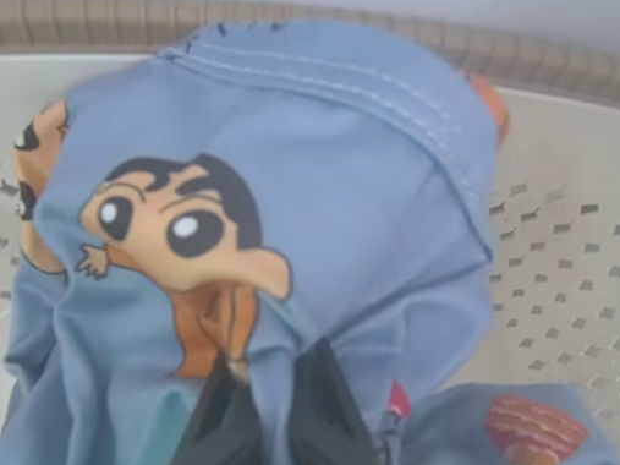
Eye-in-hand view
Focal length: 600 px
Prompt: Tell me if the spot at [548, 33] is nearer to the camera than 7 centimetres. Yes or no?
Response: No.

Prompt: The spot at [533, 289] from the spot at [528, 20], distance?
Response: ~11.8 centimetres.

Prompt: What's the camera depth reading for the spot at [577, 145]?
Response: ~17.4 centimetres.

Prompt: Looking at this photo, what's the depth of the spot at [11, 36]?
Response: ~14.2 centimetres.

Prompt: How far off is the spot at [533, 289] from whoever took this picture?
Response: ~23.6 centimetres.

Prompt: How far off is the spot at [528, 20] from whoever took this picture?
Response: ~15.2 centimetres.

